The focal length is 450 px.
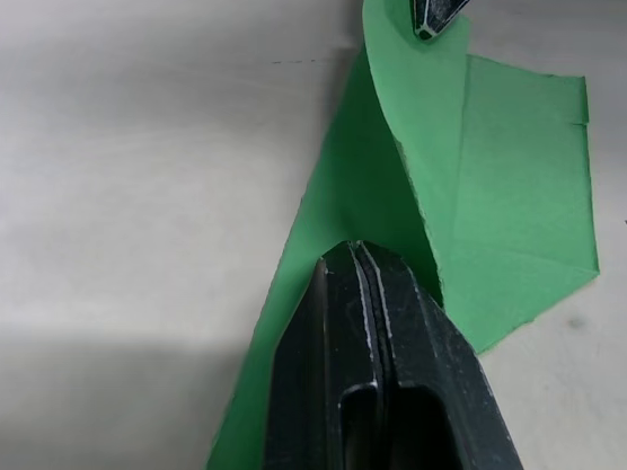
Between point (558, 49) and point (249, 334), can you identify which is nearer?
point (249, 334)

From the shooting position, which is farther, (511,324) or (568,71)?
(568,71)

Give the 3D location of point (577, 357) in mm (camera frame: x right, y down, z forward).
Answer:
(55, 25, 90)

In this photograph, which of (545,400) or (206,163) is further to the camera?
(206,163)

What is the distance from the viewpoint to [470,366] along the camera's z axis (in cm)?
6.4

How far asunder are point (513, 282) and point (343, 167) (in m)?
0.048

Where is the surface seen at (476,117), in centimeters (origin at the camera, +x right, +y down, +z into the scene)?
(4.5, -3.3, 12.2)

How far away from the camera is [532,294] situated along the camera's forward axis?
98mm

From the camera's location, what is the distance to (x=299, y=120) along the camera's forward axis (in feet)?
0.398

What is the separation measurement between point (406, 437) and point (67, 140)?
11.2cm

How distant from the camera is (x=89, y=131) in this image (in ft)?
0.396

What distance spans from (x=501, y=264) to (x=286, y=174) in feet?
0.182

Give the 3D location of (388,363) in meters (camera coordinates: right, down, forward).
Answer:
(0.010, 0.018, 0.061)

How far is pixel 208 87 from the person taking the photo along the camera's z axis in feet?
0.424

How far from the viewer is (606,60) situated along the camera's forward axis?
0.142 m

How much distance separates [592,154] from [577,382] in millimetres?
65

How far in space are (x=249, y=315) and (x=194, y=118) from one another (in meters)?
0.060

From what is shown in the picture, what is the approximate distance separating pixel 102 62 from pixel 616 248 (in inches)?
5.99

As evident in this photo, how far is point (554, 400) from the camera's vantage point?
0.086 meters

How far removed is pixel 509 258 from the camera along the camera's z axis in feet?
0.335

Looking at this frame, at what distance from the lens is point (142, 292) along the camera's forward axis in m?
0.095
